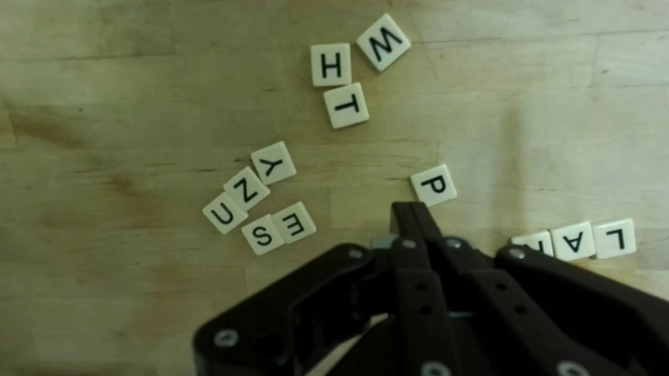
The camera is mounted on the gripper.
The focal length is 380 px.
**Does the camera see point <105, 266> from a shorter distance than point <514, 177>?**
no

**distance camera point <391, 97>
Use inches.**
7.4

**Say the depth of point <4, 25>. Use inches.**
7.7

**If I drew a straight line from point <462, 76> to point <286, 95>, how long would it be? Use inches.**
3.4

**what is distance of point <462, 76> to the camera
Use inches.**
7.2

